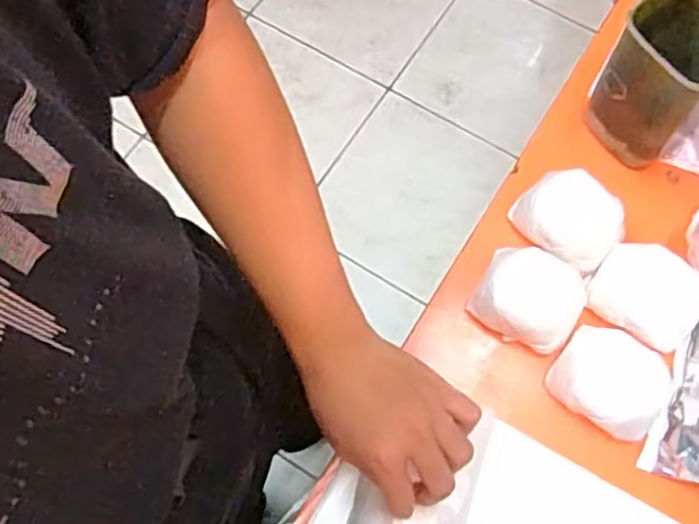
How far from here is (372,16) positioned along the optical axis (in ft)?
5.488

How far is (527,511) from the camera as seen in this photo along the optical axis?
21.62 inches

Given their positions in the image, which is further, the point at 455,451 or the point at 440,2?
the point at 440,2

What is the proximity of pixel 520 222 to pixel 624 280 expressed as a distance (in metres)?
0.101

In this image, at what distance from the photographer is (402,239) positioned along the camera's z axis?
1461mm

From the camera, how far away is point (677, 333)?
564 millimetres

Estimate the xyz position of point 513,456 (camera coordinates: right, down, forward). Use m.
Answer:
(0.134, 0.159, 0.557)

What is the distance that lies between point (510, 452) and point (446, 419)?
0.123 meters

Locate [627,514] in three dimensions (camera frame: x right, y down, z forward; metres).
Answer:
(0.221, 0.200, 0.537)

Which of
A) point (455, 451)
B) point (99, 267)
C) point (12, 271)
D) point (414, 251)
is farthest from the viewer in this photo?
point (414, 251)

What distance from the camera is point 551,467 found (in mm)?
551

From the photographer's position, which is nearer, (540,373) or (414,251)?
(540,373)

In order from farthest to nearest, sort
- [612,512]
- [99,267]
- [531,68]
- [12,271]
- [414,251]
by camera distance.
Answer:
1. [531,68]
2. [414,251]
3. [612,512]
4. [99,267]
5. [12,271]

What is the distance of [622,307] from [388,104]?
1111mm

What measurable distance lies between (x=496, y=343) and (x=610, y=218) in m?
0.145

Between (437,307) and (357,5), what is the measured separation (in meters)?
1.271

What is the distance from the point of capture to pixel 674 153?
0.626 meters

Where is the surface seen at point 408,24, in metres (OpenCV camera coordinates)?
(0.147, -0.584, 1.668)

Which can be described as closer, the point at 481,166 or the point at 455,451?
the point at 455,451

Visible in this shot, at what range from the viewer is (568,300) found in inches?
21.48

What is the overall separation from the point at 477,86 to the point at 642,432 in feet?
3.913

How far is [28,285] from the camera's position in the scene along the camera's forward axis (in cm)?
24.2

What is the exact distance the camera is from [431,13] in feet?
5.513
